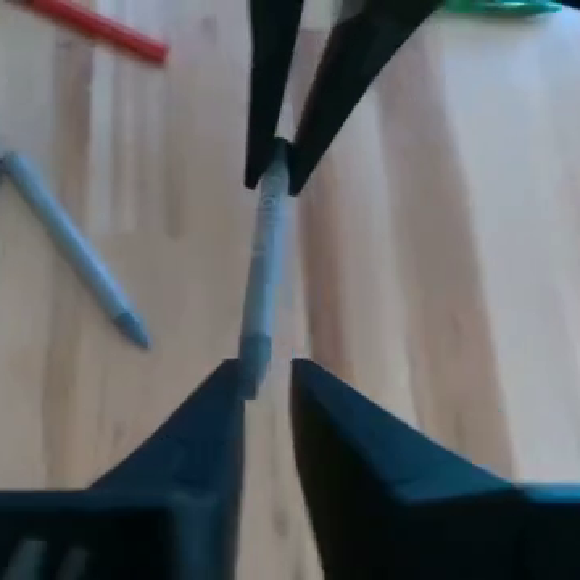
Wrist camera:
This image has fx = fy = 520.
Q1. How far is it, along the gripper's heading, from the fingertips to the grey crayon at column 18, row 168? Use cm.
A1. Approx. 10.0 cm

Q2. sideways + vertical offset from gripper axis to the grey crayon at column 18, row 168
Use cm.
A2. 8.7 cm left, 3.1 cm up

